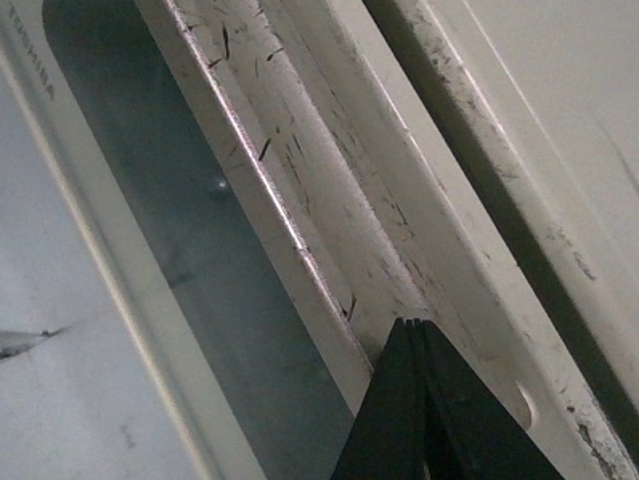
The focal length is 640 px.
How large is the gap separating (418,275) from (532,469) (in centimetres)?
4.3

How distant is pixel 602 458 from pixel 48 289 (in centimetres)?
21.9

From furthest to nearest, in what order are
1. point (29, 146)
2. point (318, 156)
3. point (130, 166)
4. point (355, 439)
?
point (29, 146) > point (130, 166) > point (318, 156) > point (355, 439)

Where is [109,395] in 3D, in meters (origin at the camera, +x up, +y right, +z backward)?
(-0.061, -0.082, -0.258)

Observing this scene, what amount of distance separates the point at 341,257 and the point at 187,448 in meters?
0.17

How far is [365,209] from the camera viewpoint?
10.6cm

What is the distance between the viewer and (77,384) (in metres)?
0.25

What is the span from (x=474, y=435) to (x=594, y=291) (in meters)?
0.05

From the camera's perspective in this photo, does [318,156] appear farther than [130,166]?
No

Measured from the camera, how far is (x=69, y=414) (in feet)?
0.81

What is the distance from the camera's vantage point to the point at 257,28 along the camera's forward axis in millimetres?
109

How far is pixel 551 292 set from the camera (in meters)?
0.11

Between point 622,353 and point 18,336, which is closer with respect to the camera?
point 622,353

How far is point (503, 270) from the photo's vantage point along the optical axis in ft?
0.34

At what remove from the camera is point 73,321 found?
26.0 cm

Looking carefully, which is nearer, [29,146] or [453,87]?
[453,87]

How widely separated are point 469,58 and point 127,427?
0.21 m

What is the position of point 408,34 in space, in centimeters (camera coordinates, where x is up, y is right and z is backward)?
(3.7, 1.6, -11.2)

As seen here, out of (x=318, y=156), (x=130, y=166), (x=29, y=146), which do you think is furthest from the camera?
(x=29, y=146)

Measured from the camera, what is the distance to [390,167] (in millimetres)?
107

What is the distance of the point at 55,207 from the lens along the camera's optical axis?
273mm

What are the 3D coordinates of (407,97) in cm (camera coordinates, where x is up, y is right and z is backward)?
(2.4, 1.5, -10.6)

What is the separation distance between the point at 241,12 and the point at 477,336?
0.07 metres
